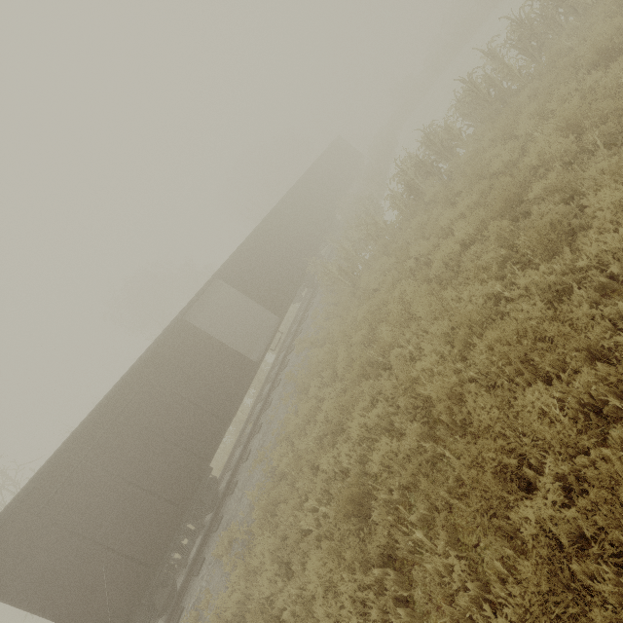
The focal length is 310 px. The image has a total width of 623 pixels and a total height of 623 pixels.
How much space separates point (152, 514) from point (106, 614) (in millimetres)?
1918

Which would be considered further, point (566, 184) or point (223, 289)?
point (223, 289)

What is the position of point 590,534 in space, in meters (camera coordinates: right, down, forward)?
(2.43, 1.95, 2.72)

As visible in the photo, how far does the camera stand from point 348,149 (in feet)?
107

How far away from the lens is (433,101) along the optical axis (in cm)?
2838

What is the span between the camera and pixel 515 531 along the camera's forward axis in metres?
3.04

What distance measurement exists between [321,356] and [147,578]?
726 centimetres

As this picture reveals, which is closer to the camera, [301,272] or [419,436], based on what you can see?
[419,436]

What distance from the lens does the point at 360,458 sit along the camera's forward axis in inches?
238

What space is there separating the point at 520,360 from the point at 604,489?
169 centimetres

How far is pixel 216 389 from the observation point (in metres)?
10.9

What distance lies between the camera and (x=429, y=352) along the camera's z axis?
213 inches

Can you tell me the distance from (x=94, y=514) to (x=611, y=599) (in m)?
9.67

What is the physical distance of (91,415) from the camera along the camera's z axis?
28.4ft

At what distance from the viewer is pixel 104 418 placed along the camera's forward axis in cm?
882

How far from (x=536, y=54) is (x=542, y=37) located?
1.47ft

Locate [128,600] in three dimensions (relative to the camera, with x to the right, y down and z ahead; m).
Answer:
(-4.19, 6.62, 7.15)

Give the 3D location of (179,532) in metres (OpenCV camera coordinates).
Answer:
(-3.70, 6.22, 8.74)

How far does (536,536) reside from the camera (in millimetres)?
2850

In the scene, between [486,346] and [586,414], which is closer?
[586,414]

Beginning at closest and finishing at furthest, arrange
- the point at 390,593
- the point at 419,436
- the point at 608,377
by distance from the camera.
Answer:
1. the point at 608,377
2. the point at 390,593
3. the point at 419,436

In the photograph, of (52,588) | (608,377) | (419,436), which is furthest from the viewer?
(52,588)
